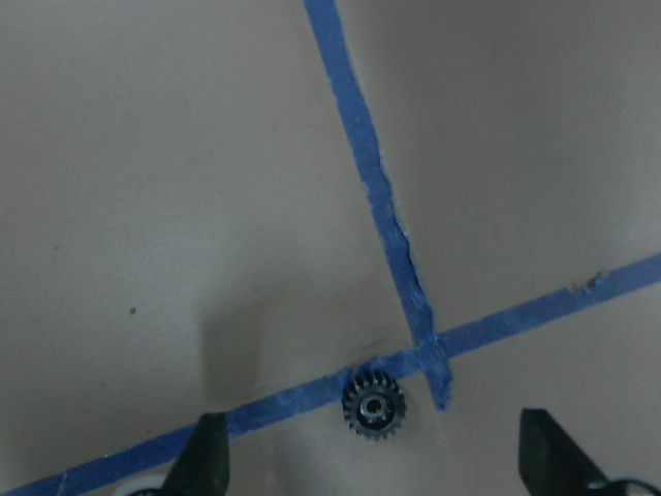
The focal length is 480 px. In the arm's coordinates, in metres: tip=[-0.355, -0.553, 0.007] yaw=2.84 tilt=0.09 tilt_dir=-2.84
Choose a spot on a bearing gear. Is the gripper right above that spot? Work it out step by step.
Bearing gear: at (374, 404)
Where the gripper would land: (367, 413)
Gap right in the picture: about 0.003 m
Gap up in the picture: about 0.002 m
Picture right, in the arm's axes = (cos(yaw), sin(yaw)) = (cos(2.84), sin(2.84)) = (-0.955, 0.297)
Picture up, in the arm's axes = (-sin(yaw), cos(yaw)) = (-0.297, -0.955)
Move = gap right * picture right + gap up * picture up = 0.003 * (-0.955, 0.297) + 0.002 * (-0.297, -0.955) = (-0.003, -0.001) m
Goal = tip + move = (-0.355, -0.553) + (-0.003, -0.001) = (-0.358, -0.554) m
Distance to move = sqrt((-0.003)^2 + (-0.001)^2) = 0.003 m
Lined up (within 0.02 m)? 0.003 < 0.02, so yes
